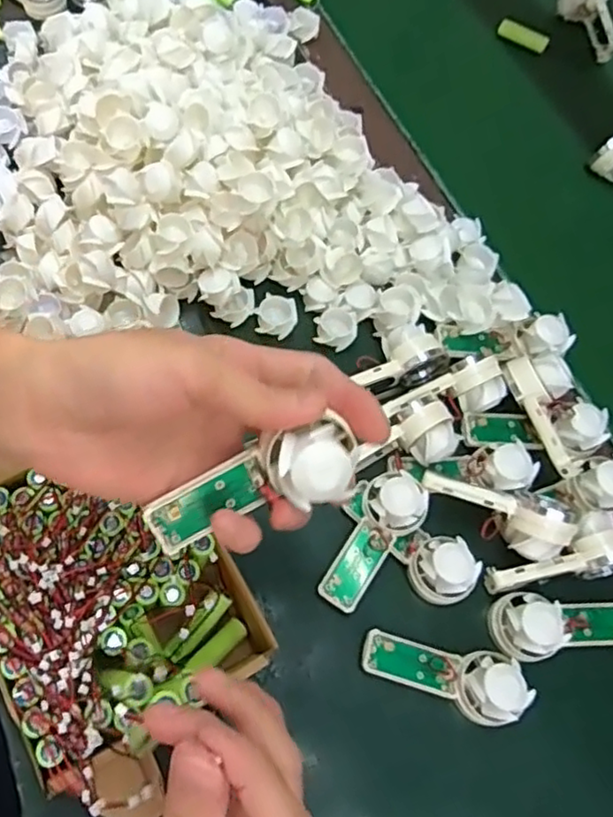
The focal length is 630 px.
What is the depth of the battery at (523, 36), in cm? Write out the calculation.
Endpoints: (498, 25), (547, 48)
Real span ≈ 5.3 cm
Span in the image = √((547 − 498)² + (48 − 25)²) = 54 px
Distance from the camera = focal length × real span ÷ span in the image = 630 × 5.3 ÷ 54 = 61.8 cm
